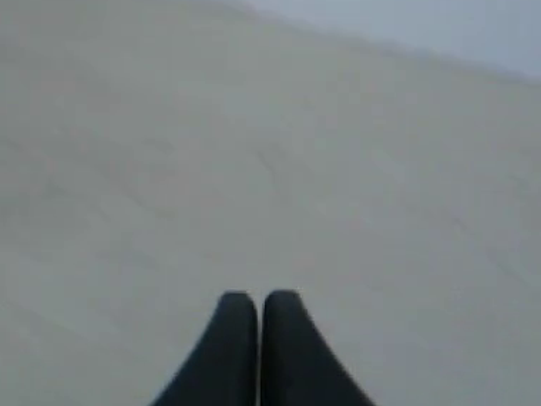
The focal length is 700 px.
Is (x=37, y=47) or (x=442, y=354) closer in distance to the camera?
(x=442, y=354)

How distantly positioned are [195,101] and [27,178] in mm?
96

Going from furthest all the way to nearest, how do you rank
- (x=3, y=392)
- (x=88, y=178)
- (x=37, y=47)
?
1. (x=37, y=47)
2. (x=88, y=178)
3. (x=3, y=392)

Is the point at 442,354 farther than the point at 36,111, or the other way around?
the point at 36,111

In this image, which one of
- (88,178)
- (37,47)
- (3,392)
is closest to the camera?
(3,392)

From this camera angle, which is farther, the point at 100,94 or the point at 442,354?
the point at 100,94

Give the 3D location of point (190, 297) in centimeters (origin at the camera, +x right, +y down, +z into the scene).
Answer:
(-3.5, 4.1, 30.9)

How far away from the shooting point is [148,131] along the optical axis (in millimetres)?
369

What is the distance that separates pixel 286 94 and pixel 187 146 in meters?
0.064

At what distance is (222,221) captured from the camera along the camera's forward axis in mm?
333

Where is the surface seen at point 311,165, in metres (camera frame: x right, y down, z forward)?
(0.020, -0.019, 0.353)

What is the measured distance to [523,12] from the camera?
35.8 cm

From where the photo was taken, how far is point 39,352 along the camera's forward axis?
29.2 cm

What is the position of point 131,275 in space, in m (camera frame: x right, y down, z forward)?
(-0.062, 0.032, 0.316)

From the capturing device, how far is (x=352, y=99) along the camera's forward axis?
381mm

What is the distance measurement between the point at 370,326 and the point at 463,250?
0.196 ft

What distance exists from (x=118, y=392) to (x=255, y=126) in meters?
0.153

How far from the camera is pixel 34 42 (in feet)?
1.357

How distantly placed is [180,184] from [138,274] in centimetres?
5.3

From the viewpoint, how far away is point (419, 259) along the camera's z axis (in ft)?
1.052

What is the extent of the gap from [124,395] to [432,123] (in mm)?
204

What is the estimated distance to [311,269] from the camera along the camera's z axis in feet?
1.042

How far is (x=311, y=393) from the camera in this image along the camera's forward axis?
0.086 m
